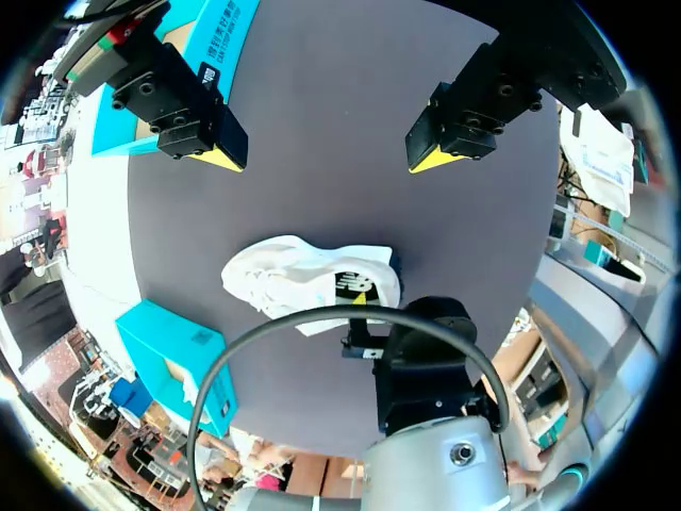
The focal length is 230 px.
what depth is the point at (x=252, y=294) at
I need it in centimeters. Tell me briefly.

The camera is 32.4 cm from the point at (x=252, y=294).

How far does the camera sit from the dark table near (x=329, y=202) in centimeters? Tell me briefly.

I'd say 33.9 cm.

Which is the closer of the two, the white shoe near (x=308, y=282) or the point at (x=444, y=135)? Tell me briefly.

The point at (x=444, y=135) is closer.

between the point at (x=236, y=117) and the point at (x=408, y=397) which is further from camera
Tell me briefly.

That's the point at (x=236, y=117).

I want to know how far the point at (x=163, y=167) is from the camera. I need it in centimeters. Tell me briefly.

The camera is 36.7 cm from the point at (x=163, y=167).

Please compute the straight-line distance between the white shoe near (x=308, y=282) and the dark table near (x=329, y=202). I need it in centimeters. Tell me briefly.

13.0 cm or so.

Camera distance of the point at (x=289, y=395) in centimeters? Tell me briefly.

49.7 cm from the camera.

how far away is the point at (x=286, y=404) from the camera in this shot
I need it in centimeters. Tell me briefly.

51.5 cm or so.

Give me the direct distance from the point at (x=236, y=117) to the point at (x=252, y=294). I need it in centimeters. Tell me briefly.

My estimate is 29.9 cm.

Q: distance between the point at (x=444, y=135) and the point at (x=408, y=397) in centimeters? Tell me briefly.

My estimate is 15.7 cm.

